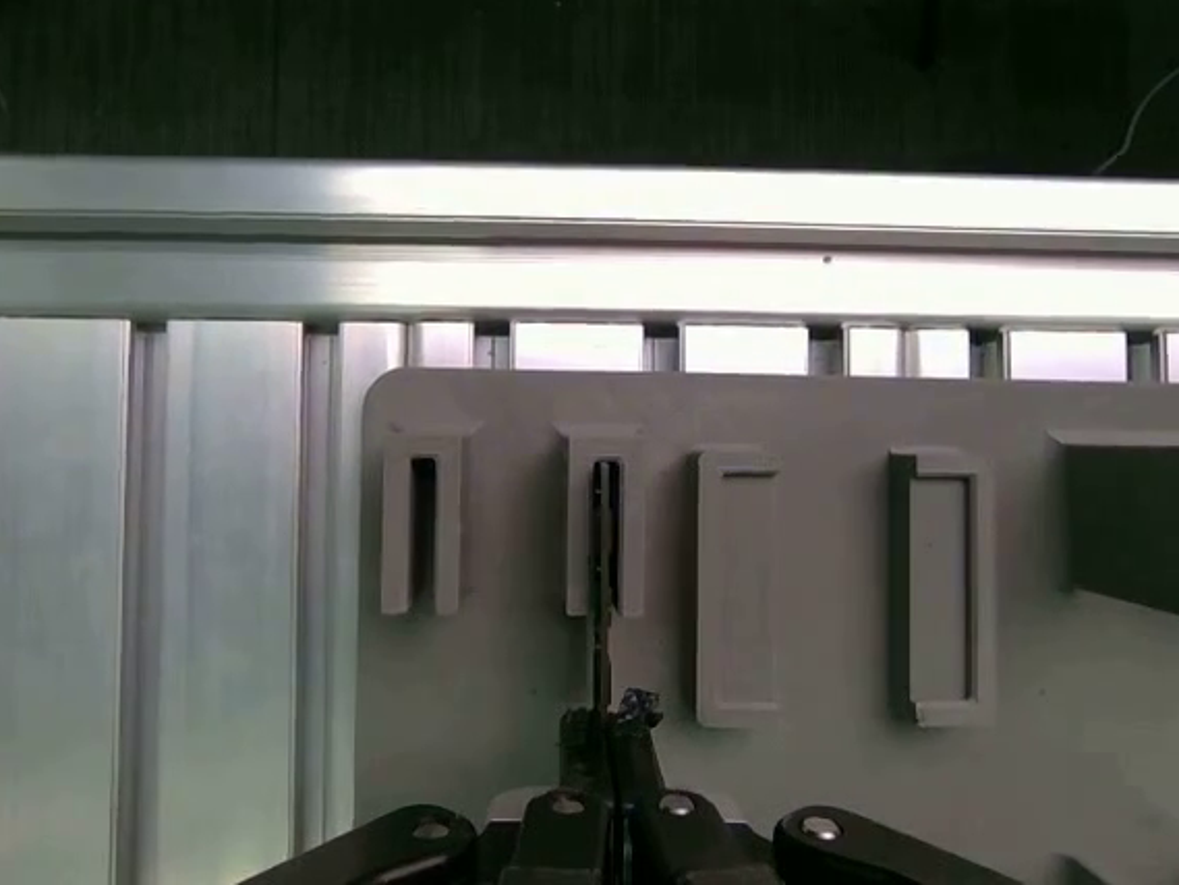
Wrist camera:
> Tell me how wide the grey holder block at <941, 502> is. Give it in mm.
Approximately 21 mm.
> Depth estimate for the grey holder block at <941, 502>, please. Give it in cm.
Approximately 17.9 cm.
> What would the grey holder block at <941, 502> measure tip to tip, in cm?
Approximately 5.9 cm.
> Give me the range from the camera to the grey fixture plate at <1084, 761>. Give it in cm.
Approximately 18.8 cm.
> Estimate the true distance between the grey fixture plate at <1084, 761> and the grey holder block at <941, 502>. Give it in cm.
Approximately 7.2 cm.
